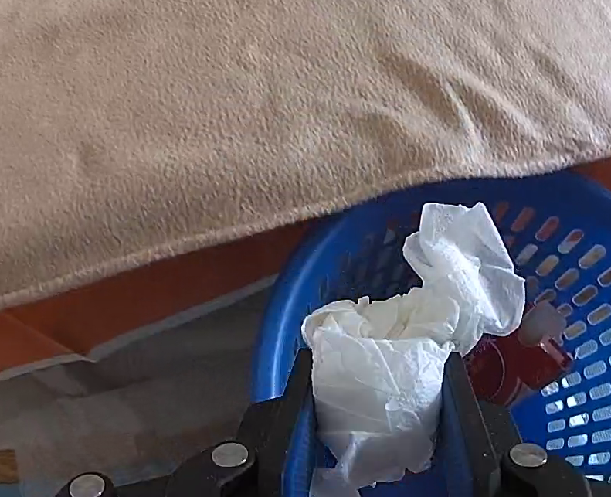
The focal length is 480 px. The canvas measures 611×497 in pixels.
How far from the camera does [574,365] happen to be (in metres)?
0.312

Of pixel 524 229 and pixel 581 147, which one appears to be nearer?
pixel 581 147

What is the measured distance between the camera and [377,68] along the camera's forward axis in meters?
0.186

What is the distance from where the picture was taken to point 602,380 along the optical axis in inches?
11.08

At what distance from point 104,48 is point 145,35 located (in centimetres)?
2.0

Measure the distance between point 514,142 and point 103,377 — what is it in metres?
0.410

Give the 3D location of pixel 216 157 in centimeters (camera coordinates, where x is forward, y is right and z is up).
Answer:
(16.0, -3.1, 3.1)

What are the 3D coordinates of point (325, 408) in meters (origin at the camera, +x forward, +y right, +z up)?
(0.097, 0.004, -0.034)

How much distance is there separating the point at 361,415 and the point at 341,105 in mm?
120

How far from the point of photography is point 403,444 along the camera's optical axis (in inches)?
3.73

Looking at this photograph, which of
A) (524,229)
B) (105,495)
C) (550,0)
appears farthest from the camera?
(524,229)

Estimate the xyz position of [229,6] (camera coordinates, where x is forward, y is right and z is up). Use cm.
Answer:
(20.0, -3.9, 11.1)

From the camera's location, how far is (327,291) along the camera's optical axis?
0.254 m

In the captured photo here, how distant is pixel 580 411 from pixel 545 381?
0.128 ft

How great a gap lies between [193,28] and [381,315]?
15.6cm

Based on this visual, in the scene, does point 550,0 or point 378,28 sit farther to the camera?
point 550,0

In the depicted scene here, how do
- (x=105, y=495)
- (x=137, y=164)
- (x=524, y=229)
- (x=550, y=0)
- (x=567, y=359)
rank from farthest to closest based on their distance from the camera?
(x=567, y=359) → (x=524, y=229) → (x=550, y=0) → (x=137, y=164) → (x=105, y=495)

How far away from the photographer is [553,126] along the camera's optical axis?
18.2 centimetres

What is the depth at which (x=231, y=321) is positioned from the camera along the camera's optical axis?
45.5 centimetres

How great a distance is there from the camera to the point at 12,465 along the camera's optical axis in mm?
377

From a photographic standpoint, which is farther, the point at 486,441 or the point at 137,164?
the point at 137,164

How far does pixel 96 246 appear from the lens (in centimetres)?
15.3

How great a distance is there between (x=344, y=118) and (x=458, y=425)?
12.2 cm
